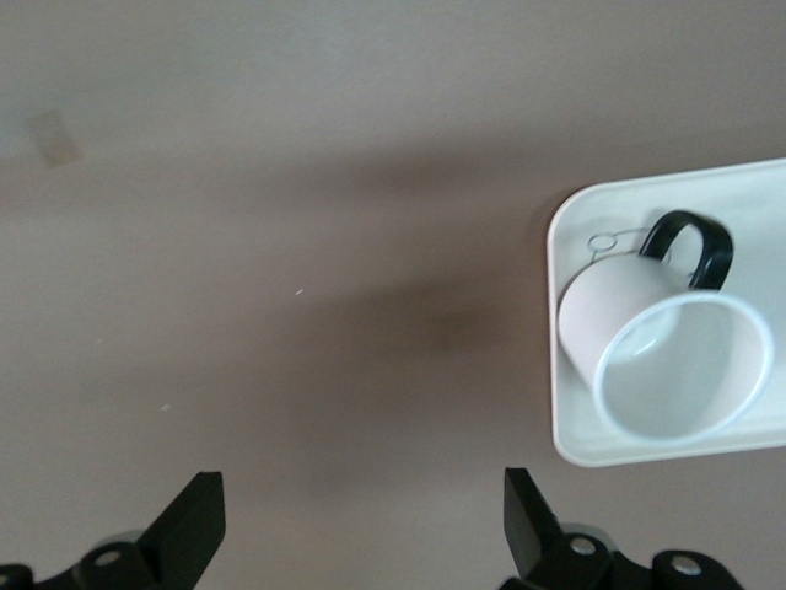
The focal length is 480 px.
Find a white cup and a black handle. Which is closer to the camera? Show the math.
White cup: pixel (672, 355), depth ~ 34.7 cm
Black handle: pixel (714, 267), depth ~ 26.1 cm
Depths: 26.1 < 34.7
Closer: black handle
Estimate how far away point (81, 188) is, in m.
0.303
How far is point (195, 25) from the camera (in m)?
0.269
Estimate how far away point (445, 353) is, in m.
0.349
